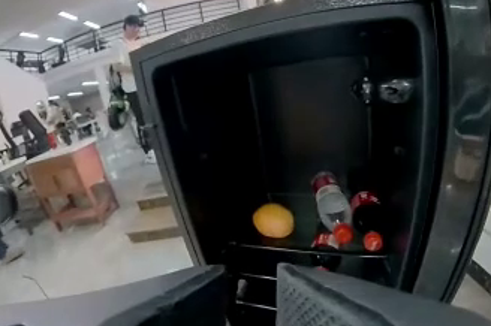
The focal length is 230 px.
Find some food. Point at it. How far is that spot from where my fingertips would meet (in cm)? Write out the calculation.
Where the fingertips would meet: at (235, 258), depth: about 10.7 cm
Food: at (273, 222), depth: about 42.8 cm
Forward = object depth - fingertip depth = 42.8 - 10.7 = 32.1 cm
Right of the fingertips: about 5.3 cm
Down from the fingertips: about 8.3 cm
Distance = sqrt(forward^2 + right^2 + down^2) = sqrt(32.1^2 + 5.3^2 + 8.3^2) = 33.6 cm
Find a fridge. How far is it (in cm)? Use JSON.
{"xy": [376, 82], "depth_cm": 24.0}
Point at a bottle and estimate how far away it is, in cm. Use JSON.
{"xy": [330, 199], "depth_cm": 45.8}
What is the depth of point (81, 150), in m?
1.891
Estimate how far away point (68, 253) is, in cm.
166.5
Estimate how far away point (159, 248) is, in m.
1.701
